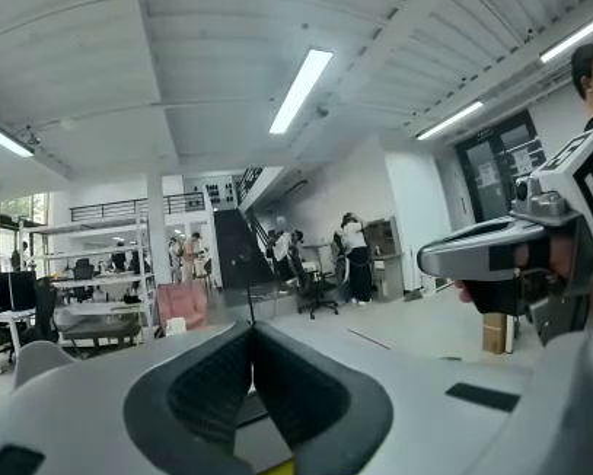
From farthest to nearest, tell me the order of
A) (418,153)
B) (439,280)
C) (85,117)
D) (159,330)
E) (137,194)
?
(137,194)
(418,153)
(439,280)
(159,330)
(85,117)

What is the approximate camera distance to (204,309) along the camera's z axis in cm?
277.4

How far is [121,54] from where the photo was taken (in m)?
1.066

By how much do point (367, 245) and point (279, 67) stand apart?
3.113 metres

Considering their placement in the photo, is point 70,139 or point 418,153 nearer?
point 70,139

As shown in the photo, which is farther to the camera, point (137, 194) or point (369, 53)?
point (137, 194)

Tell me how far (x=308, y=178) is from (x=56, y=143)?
4913mm

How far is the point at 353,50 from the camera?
176.1 cm

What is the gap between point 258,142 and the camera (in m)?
3.319

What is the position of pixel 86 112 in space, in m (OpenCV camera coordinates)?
(-2.202, -1.321, 1.476)

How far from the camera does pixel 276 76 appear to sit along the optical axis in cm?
193.6

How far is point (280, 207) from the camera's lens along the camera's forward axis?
6.288 meters

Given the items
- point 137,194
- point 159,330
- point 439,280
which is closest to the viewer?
point 159,330

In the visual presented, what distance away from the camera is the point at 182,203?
22.190 ft

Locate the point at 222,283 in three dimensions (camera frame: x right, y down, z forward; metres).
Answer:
(-1.710, 1.111, 4.974)

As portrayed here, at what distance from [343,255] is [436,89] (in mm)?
2960

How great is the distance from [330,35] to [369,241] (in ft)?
11.005

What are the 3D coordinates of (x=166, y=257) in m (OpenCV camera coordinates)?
(-1.882, 0.328, 2.895)

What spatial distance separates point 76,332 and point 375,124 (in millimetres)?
4802

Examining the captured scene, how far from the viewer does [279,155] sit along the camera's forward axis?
376.7 cm

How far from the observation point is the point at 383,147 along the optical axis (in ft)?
11.894

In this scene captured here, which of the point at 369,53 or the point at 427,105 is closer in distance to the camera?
the point at 369,53

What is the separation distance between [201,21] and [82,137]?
2169 millimetres
